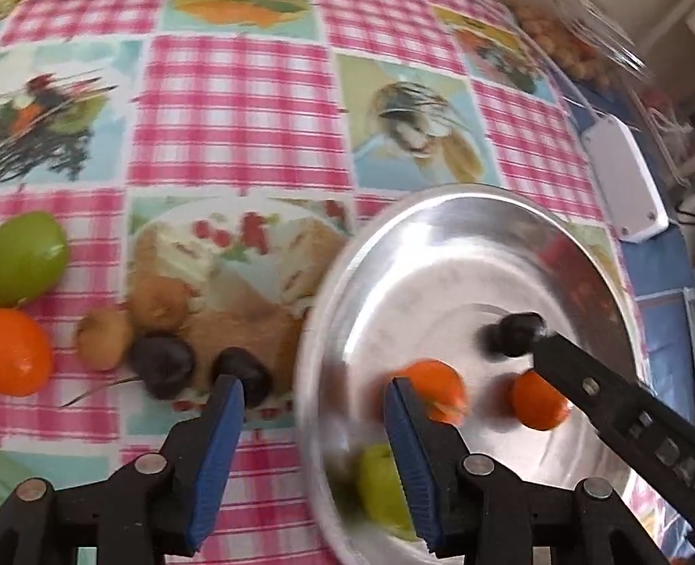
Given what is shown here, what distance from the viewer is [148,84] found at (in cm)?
20.7

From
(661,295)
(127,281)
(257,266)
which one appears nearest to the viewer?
(127,281)

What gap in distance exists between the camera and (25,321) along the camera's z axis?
0.408 feet

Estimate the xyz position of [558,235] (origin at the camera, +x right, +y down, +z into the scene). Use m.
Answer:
(0.136, -0.029, 0.239)

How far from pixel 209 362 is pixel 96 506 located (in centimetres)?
11.4

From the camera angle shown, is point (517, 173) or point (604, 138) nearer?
point (517, 173)

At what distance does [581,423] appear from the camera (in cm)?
23.4

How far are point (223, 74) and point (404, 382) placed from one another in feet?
0.709

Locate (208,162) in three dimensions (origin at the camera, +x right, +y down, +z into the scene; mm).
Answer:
(-74, -64, 205)

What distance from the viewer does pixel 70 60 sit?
7.60 inches

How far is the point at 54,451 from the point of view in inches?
5.32

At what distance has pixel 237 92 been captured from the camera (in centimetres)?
22.6

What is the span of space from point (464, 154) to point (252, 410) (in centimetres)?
21.7

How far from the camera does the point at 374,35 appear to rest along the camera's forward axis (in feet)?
0.940

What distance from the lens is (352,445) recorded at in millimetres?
181

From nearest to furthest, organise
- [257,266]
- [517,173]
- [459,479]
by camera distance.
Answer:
[459,479]
[257,266]
[517,173]

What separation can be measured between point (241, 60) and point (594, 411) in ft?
0.885

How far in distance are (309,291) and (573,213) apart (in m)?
0.238

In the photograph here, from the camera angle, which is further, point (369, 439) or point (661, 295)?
point (661, 295)

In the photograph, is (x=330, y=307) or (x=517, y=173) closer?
(x=330, y=307)

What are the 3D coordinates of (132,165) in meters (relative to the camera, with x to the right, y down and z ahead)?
(-0.112, -0.062, 0.189)

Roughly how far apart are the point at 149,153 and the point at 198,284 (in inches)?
3.16

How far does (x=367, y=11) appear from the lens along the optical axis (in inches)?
11.86
